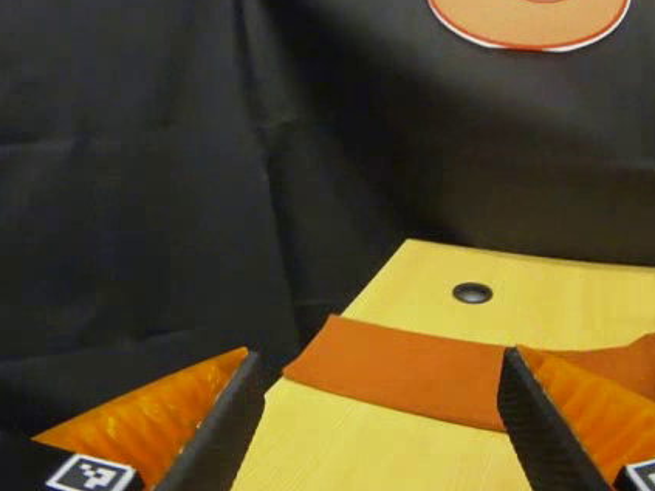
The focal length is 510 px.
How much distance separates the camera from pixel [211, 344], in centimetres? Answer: 78.9 centimetres
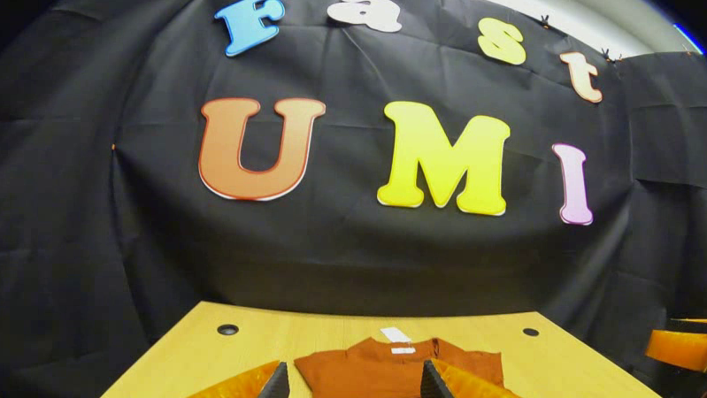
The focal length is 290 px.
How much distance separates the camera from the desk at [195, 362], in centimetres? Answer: 39.2 centimetres
